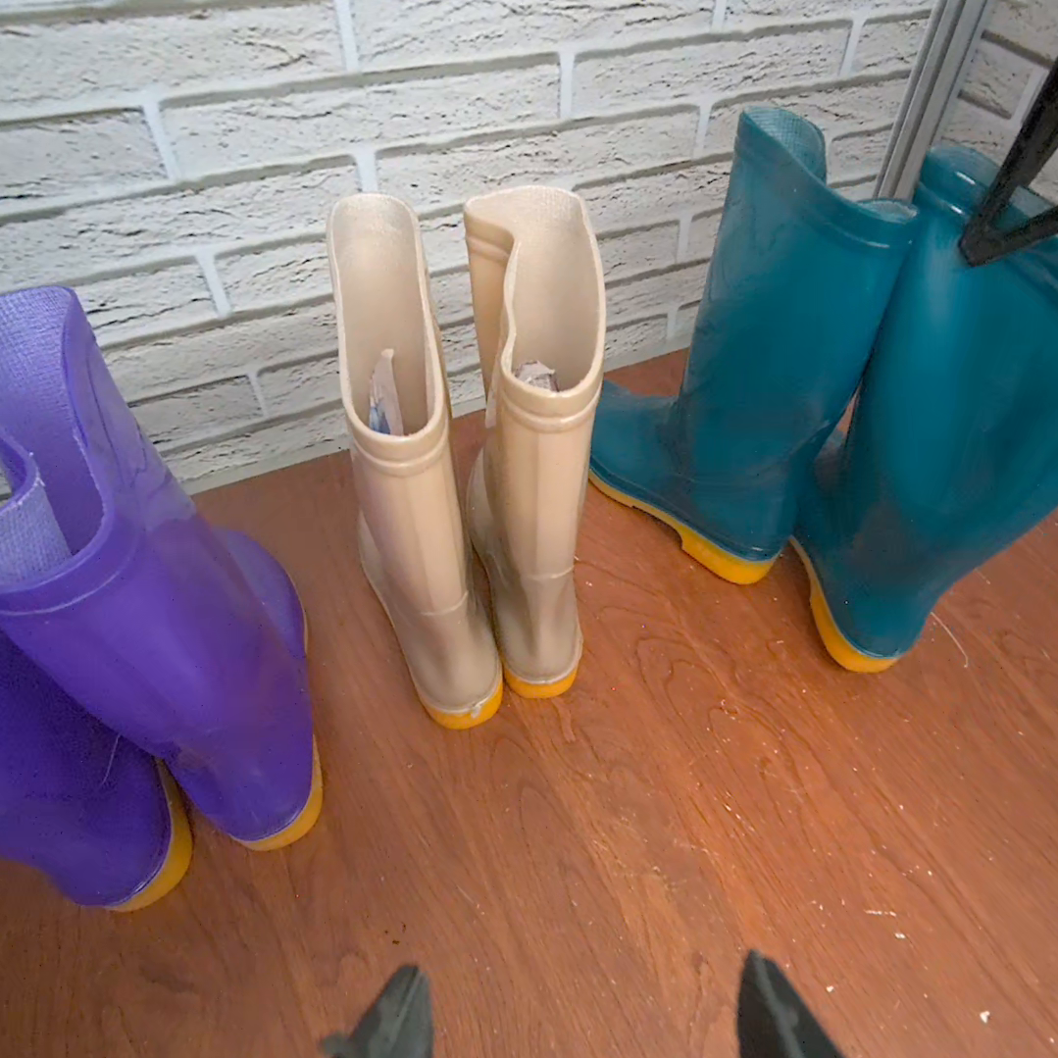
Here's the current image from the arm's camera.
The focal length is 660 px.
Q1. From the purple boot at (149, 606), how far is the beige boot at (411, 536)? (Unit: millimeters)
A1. 98 mm.

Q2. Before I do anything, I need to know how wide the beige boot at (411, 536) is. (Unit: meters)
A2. 0.038 m.

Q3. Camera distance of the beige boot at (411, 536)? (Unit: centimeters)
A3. 28.4 cm.

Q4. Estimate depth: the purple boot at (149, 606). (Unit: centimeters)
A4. 22.4 cm.

